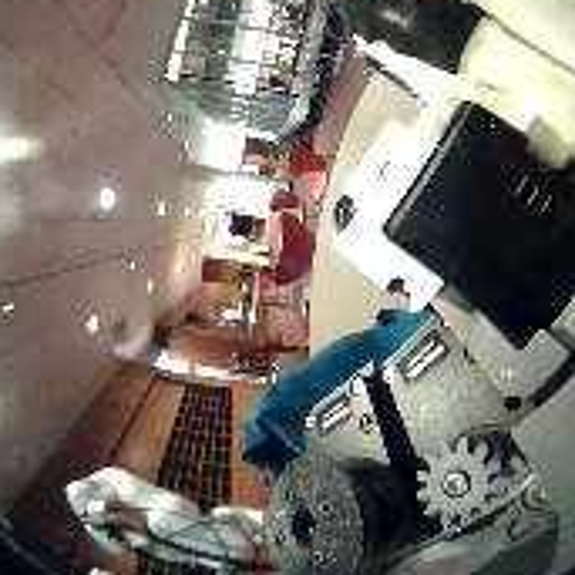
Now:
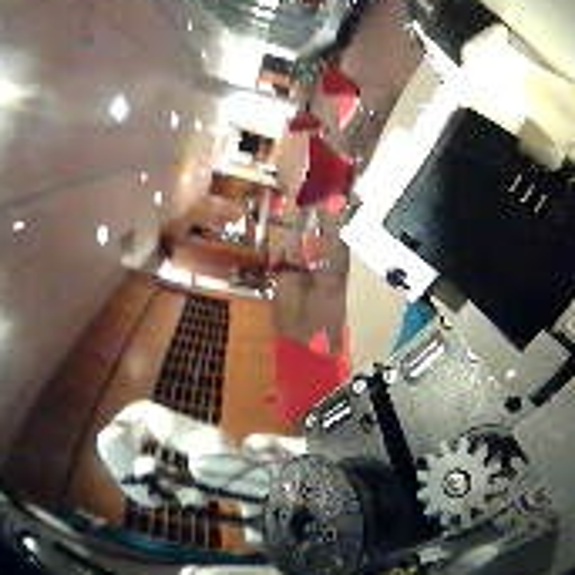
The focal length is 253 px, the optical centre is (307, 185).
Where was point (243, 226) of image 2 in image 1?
[239, 311]
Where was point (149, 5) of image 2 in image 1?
[132, 98]
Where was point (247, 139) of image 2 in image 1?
[237, 222]
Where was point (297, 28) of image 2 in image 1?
[272, 111]
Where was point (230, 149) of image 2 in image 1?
[221, 233]
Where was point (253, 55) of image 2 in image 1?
[235, 140]
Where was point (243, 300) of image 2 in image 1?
[243, 386]
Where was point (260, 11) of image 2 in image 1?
[238, 99]
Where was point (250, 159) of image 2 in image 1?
[242, 241]
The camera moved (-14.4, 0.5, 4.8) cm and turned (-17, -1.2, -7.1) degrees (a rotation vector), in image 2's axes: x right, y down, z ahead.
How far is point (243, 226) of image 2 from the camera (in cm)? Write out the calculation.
In image 1: (239, 311)
Lens distortion: too large to triangulate
Estimated depth ≈ 614.3 cm
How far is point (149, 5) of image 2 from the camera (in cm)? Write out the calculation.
In image 1: (132, 98)
Lens distortion: too large to triangulate
Estimated depth ≈ 261.9 cm
